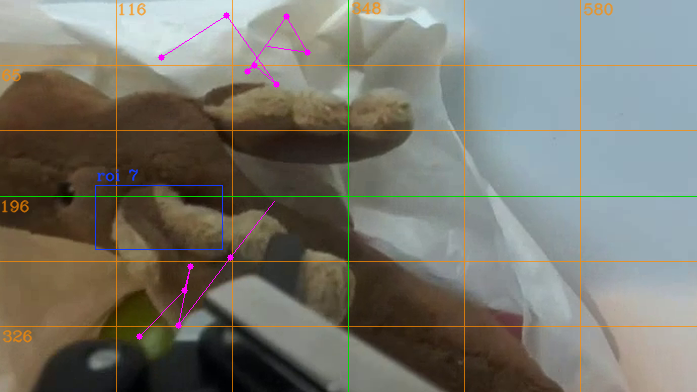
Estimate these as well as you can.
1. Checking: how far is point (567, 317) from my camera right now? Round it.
27 centimetres
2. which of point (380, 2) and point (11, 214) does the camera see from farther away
point (380, 2)
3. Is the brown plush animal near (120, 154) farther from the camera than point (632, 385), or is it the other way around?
point (632, 385)
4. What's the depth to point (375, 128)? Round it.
20 centimetres
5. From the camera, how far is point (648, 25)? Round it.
25 centimetres
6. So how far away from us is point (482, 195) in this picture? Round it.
27 centimetres
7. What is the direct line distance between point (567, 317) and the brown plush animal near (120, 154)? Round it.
17 centimetres
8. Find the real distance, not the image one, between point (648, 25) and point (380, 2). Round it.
10 centimetres
